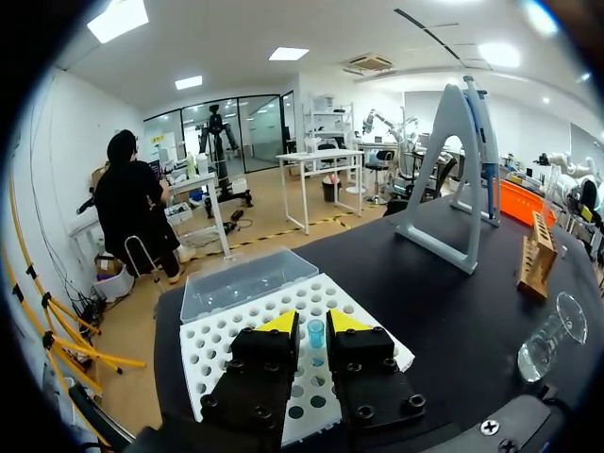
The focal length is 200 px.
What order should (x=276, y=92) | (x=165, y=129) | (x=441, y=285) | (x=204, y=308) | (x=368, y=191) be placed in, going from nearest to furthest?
1. (x=204, y=308)
2. (x=441, y=285)
3. (x=368, y=191)
4. (x=165, y=129)
5. (x=276, y=92)

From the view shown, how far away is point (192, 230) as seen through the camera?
2.32 meters

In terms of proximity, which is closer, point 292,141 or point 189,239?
point 189,239

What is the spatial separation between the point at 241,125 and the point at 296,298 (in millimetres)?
5848

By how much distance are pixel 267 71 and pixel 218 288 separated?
16.277 feet

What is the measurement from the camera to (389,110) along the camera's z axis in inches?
195.82

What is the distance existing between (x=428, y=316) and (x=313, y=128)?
4.60 metres

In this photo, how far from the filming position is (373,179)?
11.412ft

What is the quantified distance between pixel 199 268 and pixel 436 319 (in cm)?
180.1

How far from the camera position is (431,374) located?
0.410ft

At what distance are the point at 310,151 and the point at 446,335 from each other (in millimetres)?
1785

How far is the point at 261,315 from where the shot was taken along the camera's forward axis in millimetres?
130

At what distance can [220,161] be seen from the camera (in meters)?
2.53

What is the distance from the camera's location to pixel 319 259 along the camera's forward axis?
0.981 ft

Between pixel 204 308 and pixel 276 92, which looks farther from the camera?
pixel 276 92

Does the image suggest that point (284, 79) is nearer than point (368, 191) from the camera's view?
No

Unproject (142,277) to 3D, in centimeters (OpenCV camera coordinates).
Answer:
(-166.9, 41.1, 142.2)

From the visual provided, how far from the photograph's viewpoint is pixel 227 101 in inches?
166.18

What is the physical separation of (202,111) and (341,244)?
5807 mm

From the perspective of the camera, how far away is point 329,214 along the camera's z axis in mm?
2378

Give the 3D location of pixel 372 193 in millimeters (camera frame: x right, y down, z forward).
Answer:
(975, -675, 3041)

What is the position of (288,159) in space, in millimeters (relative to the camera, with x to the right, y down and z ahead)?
(-203, -691, 1691)

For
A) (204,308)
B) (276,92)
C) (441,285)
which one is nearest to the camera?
(204,308)
